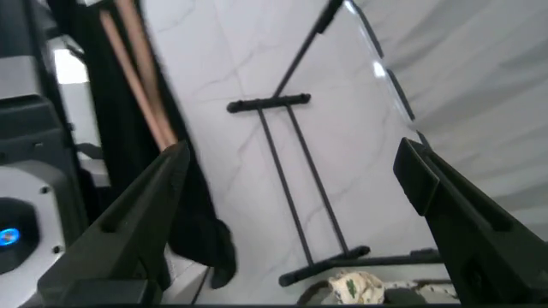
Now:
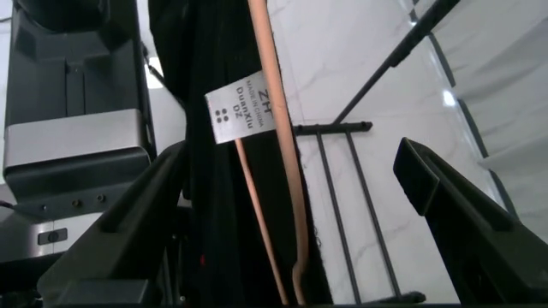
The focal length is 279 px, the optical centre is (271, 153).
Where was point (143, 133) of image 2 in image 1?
[42, 80]
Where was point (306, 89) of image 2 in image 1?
[244, 66]
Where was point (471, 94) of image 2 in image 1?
[396, 63]
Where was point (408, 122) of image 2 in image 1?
[344, 94]
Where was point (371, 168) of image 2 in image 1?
[313, 138]
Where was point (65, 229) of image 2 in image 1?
out of view
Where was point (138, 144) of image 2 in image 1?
[36, 91]
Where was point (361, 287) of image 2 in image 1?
[312, 248]
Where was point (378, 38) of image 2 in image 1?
[310, 14]
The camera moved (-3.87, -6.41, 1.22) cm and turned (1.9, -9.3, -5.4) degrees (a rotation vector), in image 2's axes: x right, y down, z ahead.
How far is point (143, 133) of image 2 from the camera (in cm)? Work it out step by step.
Same point in image 1: (42, 80)
Lens distortion: small
Corrected for the turn = (42, 80) rotated by (-1.9, 9.3, 5.4) degrees = (117, 80)
Parallax in y = 80 - 133 = -53 px
Pixels from centre = 80 - 153 = -73 px
Depth = (focal length · move down - pixels from centre · move ahead) / parallax = (279 · (-6.41) - (-73) · 1.22) / (-53) = (-1788.39 - (-89.06)) / (-53) = -1699.33 / (-53) = 32.1 cm
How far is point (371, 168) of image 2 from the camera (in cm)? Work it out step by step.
Same point in image 1: (313, 138)
Lens distortion: small
Corrected for the turn = (313, 138) rotated by (-1.9, 9.3, 5.4) degrees = (362, 153)
Parallax in y = 153 - 168 = -15 px
Pixels from centre = 153 - 153 = 0 px
Depth = (focal length · move down - pixels from centre · move ahead) / parallax = (279 · (-6.41) - 0 · 1.22) / (-15) = (-1788.39 - 0) / (-15) = -1788.39 / (-15) = 119.2 cm
